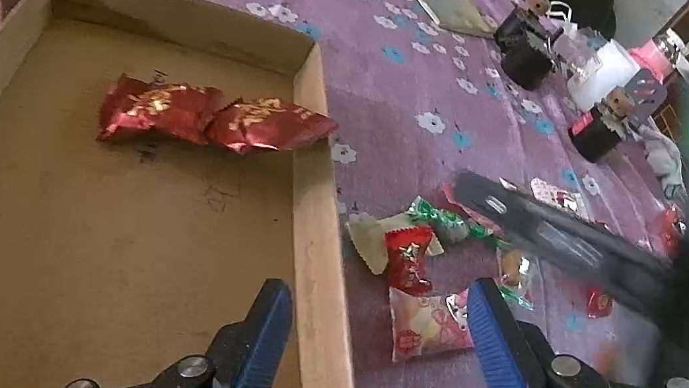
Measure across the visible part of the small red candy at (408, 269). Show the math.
True size ≈ 3.8 cm
Edge pixels: (408, 228), (408, 293)
Apparent size = 293 − 228 = 65 px
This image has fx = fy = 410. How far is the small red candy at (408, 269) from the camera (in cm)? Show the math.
Distance from the camera = focal length × true size / apparent size = 410 × 3.8 / 65 = 24.0 cm
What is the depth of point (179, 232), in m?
0.184
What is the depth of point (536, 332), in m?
0.089
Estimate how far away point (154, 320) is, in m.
0.155
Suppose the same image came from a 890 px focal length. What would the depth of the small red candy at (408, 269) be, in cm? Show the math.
Distance from the camera = focal length × true size / apparent size = 890 × 3.8 / 65 = 52.0 cm
